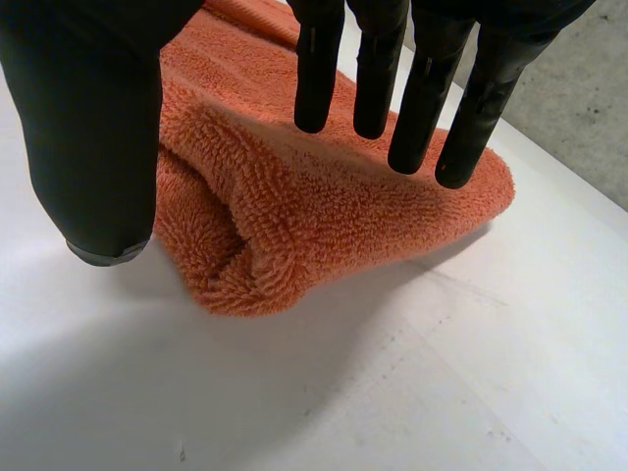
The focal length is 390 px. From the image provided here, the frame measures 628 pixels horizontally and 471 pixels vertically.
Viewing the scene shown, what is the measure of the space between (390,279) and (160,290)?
10.1 centimetres

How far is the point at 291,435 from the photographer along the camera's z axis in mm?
107

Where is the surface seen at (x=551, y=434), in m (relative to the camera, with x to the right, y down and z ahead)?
(0.097, 0.081, 0.154)

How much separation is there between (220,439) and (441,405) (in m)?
0.082

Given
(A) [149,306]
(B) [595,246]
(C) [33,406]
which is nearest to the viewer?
(C) [33,406]

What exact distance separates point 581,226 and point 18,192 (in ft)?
1.441

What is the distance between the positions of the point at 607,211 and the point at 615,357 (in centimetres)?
34.2

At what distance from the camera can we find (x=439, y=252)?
213 millimetres

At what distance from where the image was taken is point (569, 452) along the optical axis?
151 mm

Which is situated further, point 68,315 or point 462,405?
point 462,405

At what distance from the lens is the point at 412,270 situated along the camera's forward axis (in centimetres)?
19.0

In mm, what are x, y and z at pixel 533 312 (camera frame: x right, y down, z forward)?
(124, 45, 214)

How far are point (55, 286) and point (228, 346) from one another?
0.051m

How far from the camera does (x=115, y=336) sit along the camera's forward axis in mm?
105

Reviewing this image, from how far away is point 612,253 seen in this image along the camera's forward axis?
1.176 ft

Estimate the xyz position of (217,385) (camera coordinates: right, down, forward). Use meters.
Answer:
(-0.026, 0.043, 0.108)

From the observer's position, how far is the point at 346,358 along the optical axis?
0.135 meters

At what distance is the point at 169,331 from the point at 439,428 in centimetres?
9.5

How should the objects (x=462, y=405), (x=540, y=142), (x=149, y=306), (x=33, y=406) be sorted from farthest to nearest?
(x=540, y=142), (x=462, y=405), (x=149, y=306), (x=33, y=406)

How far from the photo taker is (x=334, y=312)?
0.148 m

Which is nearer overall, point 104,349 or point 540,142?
point 104,349

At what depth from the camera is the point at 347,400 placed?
123 mm

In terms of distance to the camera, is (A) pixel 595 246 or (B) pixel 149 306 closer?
(B) pixel 149 306
